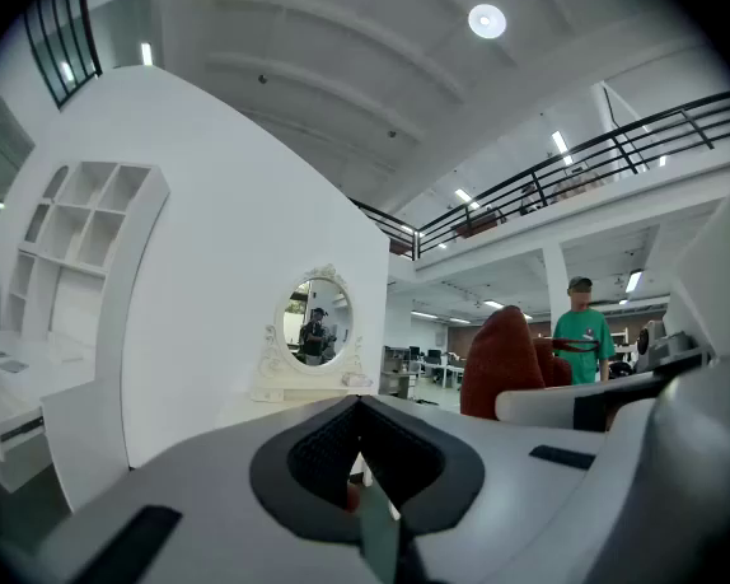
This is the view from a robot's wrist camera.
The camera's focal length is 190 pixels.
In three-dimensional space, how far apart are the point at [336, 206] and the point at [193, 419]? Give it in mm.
Going straight from the point at [336, 206] to the point at [193, 419] covers 1634 mm.
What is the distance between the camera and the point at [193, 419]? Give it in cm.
The estimated depth of the point at [193, 419] from the camera is 68.5 cm.
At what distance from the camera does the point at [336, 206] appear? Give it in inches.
The distance between the lens and the point at [336, 206] is 53.9 in.
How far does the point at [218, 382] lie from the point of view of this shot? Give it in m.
The camera sees the point at [218, 382] at a depth of 0.802 m.
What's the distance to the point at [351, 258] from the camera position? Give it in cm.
The point at [351, 258] lies at roughly 134.2 cm from the camera.
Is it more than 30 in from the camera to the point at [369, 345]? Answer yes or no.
yes
